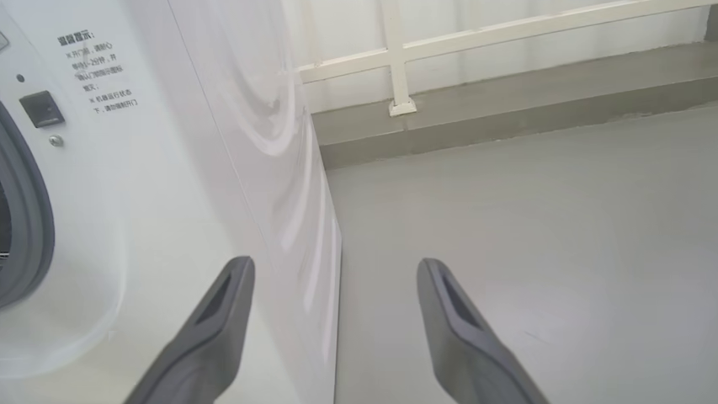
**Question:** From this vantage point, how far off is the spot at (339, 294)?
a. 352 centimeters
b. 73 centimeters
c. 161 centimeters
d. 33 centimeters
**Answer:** b

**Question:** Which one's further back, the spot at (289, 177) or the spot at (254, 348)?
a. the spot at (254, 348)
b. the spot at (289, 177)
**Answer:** b

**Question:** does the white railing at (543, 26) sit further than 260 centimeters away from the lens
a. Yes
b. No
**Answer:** b

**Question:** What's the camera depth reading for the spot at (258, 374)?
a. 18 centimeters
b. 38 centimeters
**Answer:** b

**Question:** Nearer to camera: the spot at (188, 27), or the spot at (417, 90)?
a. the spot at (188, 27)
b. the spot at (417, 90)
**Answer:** a

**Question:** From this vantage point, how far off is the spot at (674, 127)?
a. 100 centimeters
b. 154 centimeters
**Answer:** a

